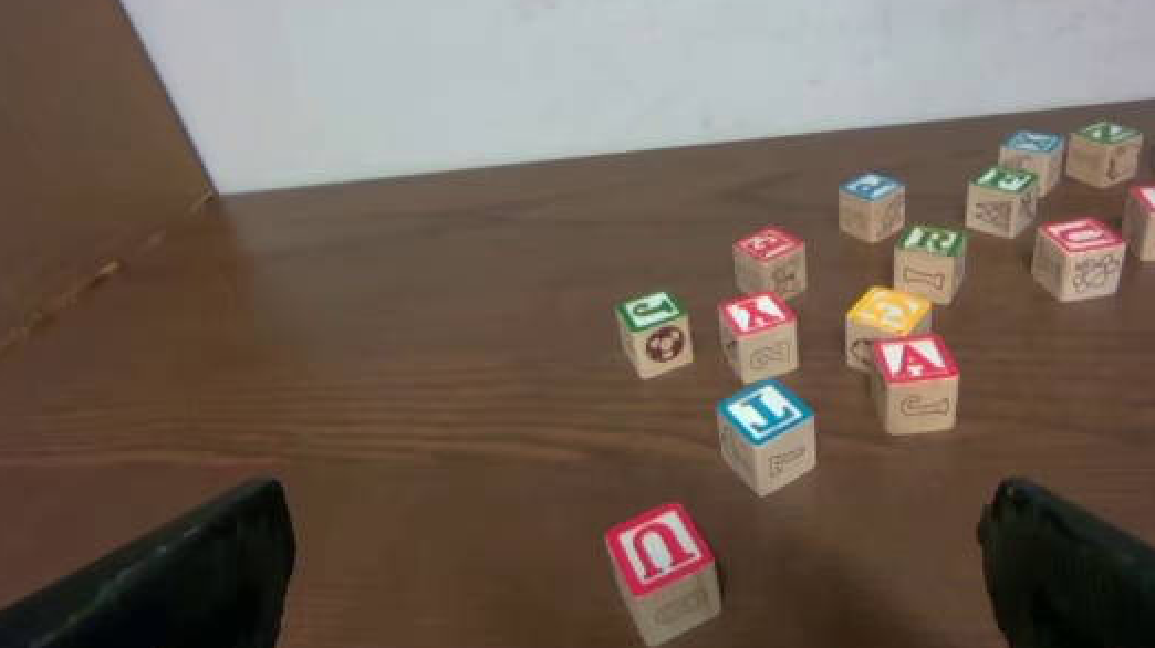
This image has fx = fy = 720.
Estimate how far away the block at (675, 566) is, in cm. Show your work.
Physical size ≈ 3.3 cm
Edges: (620, 593), (710, 551)
Size in the image = sqrt((710 - 620)^2 + (593 - 551)^2) = 99 px
Depth = focal length * physical size / size in the image = 720 * 3.3 / 99 = 24.0 cm
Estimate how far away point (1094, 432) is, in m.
0.295
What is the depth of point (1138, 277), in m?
0.373
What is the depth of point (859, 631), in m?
0.242
